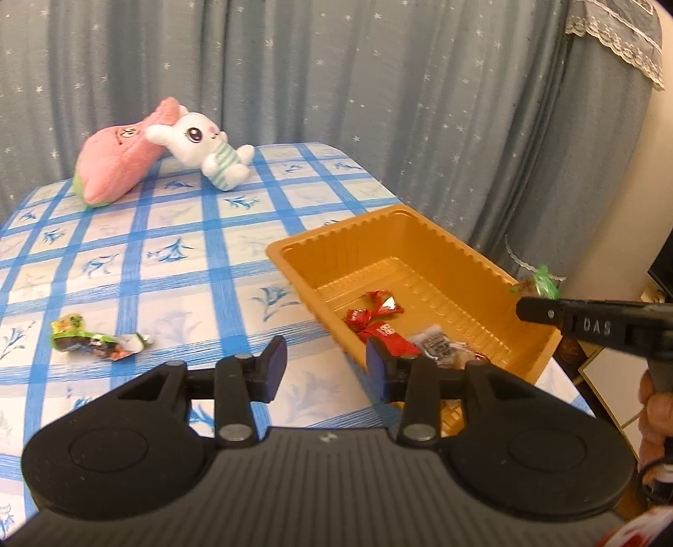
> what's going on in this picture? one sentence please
a black gripper is over a table with a checked cloth, where there are wrapped candies, an orange tray and two plush toys, while another handheld gripper comes in from the right.
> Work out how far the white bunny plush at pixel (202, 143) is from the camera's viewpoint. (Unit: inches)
17.8 inches.
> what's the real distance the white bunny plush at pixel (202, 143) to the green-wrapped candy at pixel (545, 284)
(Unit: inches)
19.5 inches.
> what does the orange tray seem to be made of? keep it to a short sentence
it looks like it's made of plastic.
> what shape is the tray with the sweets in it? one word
rectangular
